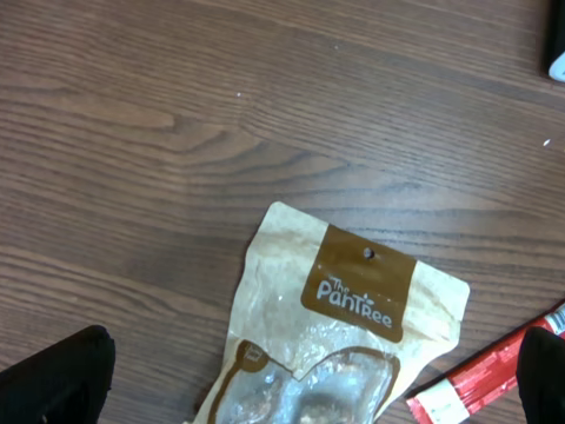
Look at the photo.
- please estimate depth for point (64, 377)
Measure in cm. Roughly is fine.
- 8 cm from the camera.
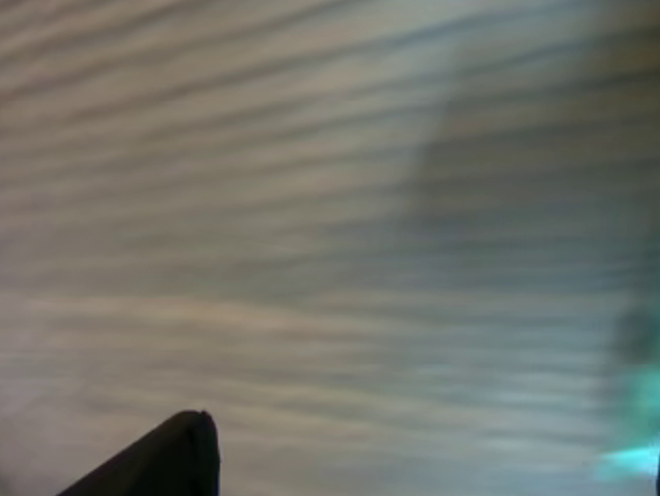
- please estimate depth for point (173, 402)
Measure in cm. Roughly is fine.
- 22 cm from the camera.
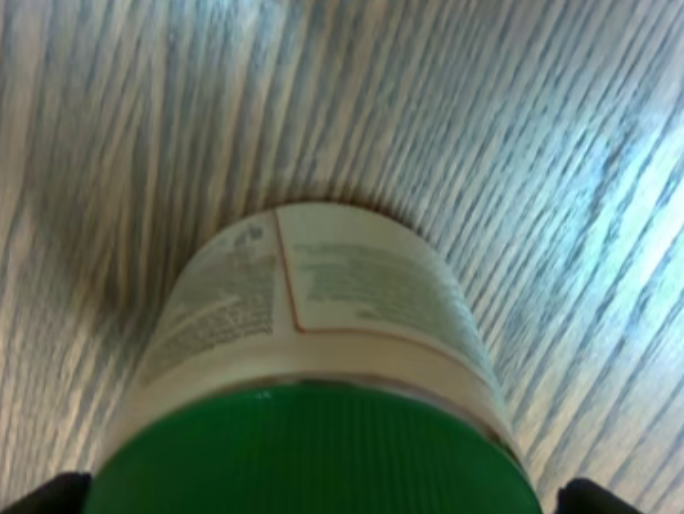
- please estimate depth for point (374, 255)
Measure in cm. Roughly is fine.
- 11 cm from the camera.
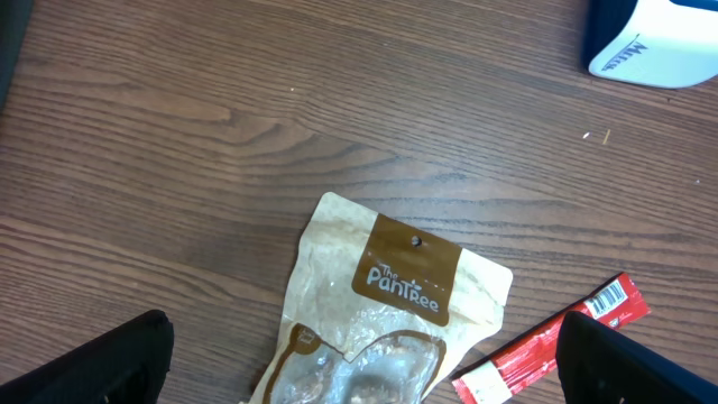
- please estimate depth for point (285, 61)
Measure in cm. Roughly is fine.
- 29 cm from the camera.
